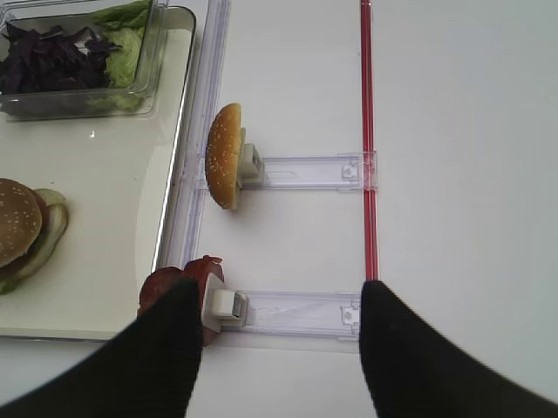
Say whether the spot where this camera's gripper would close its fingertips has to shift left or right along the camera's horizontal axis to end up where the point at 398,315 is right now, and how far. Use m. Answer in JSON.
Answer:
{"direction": "right", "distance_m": 0.026}

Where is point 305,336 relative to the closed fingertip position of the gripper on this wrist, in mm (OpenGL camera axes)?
(20, -82, -230)

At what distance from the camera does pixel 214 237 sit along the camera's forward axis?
0.395 m

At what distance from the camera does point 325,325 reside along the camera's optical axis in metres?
0.351

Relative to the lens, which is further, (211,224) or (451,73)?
(451,73)

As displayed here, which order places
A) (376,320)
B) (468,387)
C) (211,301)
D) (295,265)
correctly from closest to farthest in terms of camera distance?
(468,387)
(376,320)
(211,301)
(295,265)

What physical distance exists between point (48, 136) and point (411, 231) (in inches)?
15.35

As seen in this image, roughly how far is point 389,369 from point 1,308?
0.415 meters

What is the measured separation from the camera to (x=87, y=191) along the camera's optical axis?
431 millimetres

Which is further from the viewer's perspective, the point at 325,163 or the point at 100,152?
the point at 100,152

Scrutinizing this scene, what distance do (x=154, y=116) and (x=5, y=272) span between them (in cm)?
20.3

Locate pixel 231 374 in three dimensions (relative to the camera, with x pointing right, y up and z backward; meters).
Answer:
(-0.040, -0.144, -0.345)

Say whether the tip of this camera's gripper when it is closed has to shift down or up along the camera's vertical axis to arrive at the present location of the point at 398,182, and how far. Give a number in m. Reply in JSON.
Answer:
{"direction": "up", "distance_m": 0.045}

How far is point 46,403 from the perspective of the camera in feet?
0.211

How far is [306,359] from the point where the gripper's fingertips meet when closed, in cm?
24.5

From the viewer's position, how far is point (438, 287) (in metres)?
0.351

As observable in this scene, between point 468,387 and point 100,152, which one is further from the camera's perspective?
point 100,152

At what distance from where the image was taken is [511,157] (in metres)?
0.389

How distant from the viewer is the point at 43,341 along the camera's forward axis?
37.6 cm

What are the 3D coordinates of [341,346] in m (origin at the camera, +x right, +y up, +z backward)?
(0.048, -0.121, -0.343)

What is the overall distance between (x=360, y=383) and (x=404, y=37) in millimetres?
346

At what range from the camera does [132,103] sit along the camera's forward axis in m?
0.443

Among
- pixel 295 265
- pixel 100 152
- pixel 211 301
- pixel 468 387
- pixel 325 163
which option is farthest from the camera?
pixel 100 152

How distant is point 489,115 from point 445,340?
0.377 meters

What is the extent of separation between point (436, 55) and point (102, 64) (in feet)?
1.162

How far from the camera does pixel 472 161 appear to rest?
392 mm

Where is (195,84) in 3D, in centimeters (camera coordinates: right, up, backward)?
(-9.4, 12.1, -46.6)
